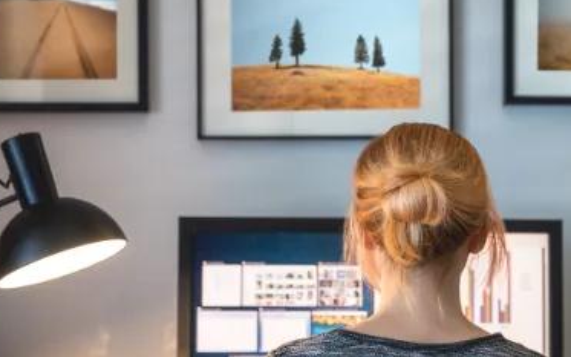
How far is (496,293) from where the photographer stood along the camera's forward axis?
7.26 ft

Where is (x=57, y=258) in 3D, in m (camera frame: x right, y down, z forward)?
(-0.33, 0.11, 1.90)

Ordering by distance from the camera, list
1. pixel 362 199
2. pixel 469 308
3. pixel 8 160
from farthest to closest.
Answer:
1. pixel 469 308
2. pixel 8 160
3. pixel 362 199

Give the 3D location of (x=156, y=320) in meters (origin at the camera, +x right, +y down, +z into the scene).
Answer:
(-0.24, 0.27, 2.45)

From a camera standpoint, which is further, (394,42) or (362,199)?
(394,42)

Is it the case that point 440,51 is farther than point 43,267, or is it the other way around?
point 440,51

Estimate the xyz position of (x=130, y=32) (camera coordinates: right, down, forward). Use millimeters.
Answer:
(-285, -270, 2440)

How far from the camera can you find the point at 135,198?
8.06 ft

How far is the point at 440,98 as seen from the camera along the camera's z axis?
2.41 meters

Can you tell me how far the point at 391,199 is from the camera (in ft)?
4.69

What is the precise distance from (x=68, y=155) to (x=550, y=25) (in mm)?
934

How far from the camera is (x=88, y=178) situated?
2.46 meters

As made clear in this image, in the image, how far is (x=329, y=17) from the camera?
241cm

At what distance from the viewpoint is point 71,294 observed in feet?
8.08

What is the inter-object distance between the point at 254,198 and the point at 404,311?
1.03m

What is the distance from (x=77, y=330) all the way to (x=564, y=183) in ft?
3.13

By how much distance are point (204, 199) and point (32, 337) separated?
41cm

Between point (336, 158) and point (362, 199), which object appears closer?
point (362, 199)

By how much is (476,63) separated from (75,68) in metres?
0.75

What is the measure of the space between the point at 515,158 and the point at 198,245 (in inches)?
25.0

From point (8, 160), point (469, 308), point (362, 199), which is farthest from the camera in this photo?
point (469, 308)

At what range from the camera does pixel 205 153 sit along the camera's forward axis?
2.45m

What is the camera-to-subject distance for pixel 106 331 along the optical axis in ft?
8.06
